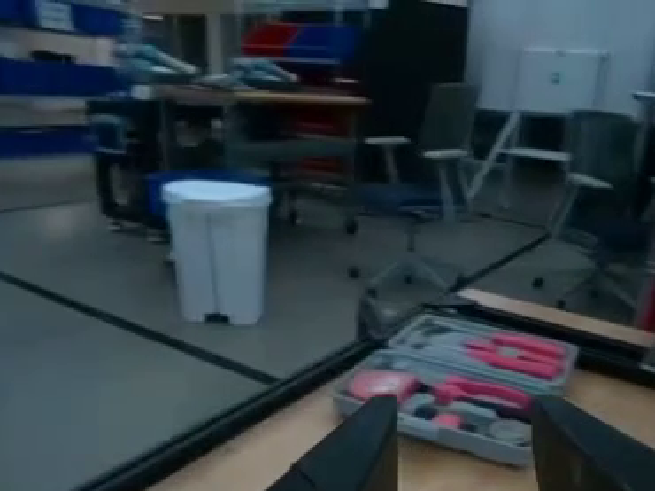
Query: Ignore everything else; how wide is the white bin located at x=216, y=210 in meters? Roughly is fine. Digits only.
Result: 0.4
